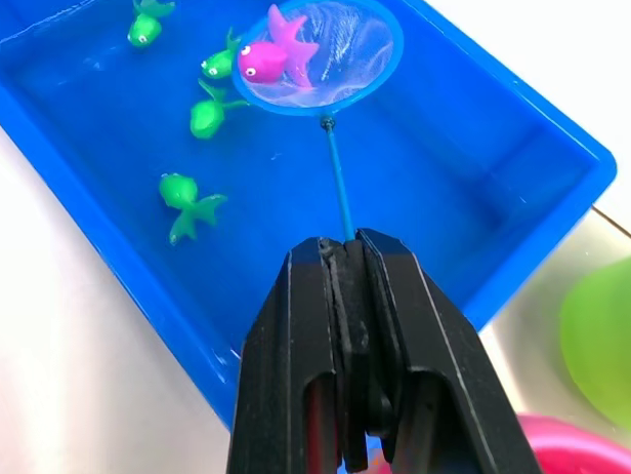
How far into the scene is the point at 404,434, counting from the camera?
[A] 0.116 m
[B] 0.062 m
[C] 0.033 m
B

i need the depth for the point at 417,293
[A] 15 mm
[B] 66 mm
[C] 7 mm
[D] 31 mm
B

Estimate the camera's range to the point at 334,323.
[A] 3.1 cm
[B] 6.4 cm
B

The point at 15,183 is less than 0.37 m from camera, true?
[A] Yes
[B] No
A

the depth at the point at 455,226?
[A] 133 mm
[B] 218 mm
B

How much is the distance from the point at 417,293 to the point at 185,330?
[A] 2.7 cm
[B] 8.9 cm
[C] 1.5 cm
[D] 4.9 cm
B

